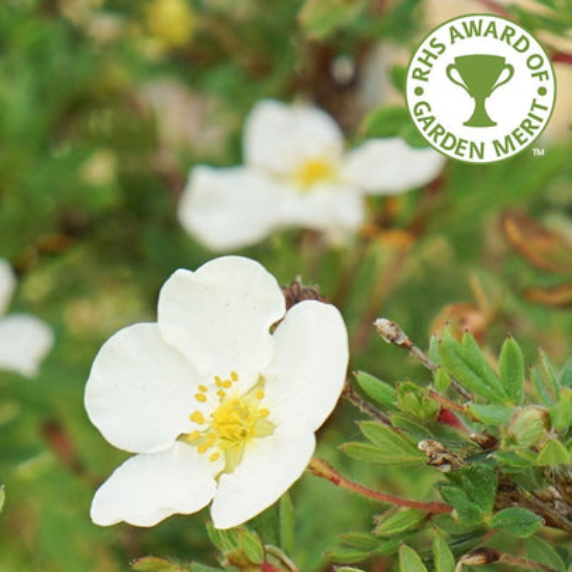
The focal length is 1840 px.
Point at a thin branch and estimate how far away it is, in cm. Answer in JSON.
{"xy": [372, 493], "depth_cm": 18.4}
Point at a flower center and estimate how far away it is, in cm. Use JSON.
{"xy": [228, 420], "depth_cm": 20.3}
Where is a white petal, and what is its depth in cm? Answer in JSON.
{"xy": [307, 365], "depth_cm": 19.4}
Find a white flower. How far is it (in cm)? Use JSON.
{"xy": [214, 398], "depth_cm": 20.8}
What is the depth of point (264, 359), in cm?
20.2
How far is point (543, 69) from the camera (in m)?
0.23
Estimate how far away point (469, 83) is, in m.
0.23
